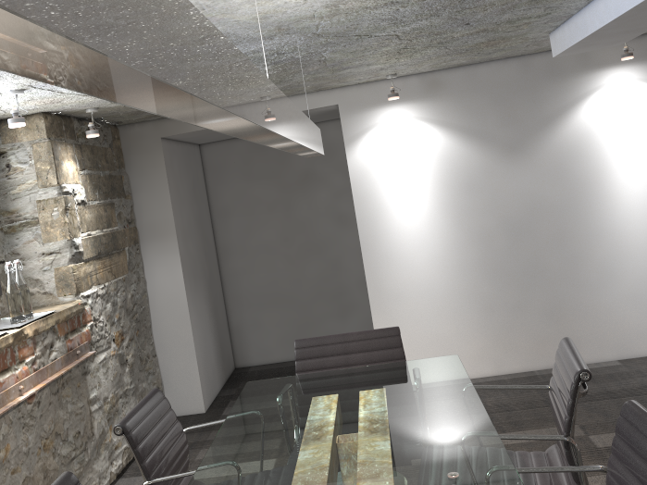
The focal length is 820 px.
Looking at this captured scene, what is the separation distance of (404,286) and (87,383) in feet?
7.64

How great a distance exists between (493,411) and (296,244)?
8.80 ft

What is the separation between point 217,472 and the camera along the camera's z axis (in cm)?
247

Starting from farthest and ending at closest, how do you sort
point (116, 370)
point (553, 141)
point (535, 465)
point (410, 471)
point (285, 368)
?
point (285, 368), point (553, 141), point (116, 370), point (535, 465), point (410, 471)

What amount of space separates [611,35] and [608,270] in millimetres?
2024

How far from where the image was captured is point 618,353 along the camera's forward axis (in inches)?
227

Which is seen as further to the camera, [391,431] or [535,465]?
[535,465]

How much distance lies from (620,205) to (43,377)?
391cm

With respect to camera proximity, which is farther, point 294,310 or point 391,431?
point 294,310

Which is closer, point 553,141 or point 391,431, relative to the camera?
point 391,431

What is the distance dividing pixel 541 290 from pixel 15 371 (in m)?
3.59

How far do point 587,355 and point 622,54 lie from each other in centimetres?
205

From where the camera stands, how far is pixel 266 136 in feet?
5.52

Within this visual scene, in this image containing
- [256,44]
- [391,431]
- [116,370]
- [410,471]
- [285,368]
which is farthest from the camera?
[285,368]

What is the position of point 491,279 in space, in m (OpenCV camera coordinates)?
(1.15, 0.25, 5.77)

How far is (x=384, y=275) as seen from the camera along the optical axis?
5.81 metres

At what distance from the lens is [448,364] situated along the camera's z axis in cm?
338

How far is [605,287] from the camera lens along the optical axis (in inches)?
226

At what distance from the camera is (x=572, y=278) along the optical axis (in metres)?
5.74

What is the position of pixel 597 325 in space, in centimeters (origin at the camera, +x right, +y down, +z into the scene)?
(186, 56, 576)

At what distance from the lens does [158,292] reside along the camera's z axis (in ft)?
19.4

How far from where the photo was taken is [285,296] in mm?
7239

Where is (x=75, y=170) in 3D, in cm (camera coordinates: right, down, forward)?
(-147, -42, 477)
